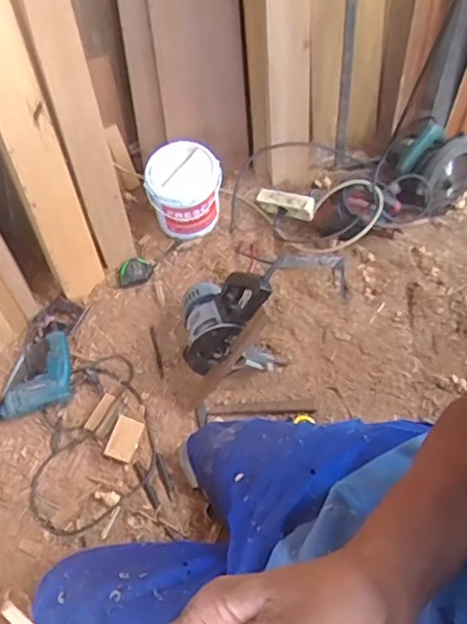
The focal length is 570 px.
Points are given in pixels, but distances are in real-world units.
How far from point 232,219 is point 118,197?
0.352 metres

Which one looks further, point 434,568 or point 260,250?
point 260,250

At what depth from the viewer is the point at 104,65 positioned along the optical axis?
57.00 inches

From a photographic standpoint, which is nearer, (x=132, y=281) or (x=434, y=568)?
(x=434, y=568)

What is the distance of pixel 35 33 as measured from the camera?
104.9 cm

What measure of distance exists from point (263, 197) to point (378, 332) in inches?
18.27

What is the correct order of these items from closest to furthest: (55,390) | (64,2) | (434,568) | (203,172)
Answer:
(434,568), (64,2), (55,390), (203,172)

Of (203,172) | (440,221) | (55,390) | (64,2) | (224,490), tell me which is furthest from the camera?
(440,221)

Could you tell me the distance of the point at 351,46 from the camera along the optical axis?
1.408 m

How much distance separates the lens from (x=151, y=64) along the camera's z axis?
1.416 m

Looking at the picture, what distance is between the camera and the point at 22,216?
58.94 inches

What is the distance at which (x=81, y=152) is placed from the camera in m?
1.231

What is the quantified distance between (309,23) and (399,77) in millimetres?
320

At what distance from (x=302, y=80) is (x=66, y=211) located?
0.644m

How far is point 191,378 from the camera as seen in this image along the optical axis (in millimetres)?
1375

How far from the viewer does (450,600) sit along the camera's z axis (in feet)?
1.154

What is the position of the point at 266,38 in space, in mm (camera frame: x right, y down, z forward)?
(72, -611, 1301)

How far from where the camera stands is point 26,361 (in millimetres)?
1345

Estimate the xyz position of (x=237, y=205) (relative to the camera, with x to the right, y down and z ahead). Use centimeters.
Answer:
(1.0, -29.3, 158.3)

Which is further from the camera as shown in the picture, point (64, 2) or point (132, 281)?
point (132, 281)

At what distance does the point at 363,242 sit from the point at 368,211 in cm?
8.2

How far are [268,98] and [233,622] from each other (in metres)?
1.344

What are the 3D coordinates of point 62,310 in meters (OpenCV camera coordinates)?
(-0.424, -0.003, 1.385)
